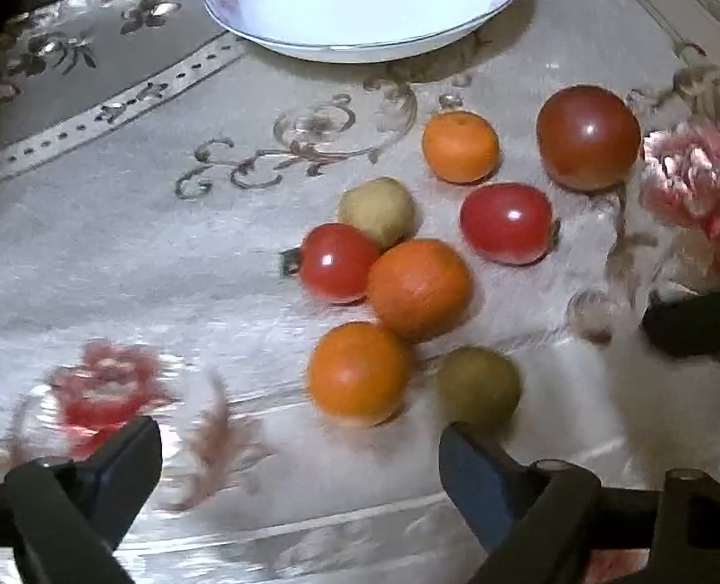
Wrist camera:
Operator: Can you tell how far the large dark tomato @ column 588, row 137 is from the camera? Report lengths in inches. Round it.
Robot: Roughly 9 in from the viewpoint.
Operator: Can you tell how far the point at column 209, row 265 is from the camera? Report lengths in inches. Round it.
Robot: Roughly 9 in from the viewpoint.
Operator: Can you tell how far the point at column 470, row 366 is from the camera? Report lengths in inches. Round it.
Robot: Roughly 7 in from the viewpoint.
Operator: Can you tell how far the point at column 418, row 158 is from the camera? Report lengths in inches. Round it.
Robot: Roughly 10 in from the viewpoint.
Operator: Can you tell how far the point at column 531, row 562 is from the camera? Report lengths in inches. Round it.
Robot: Roughly 3 in from the viewpoint.
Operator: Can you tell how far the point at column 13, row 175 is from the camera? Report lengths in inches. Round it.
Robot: Roughly 11 in from the viewpoint.
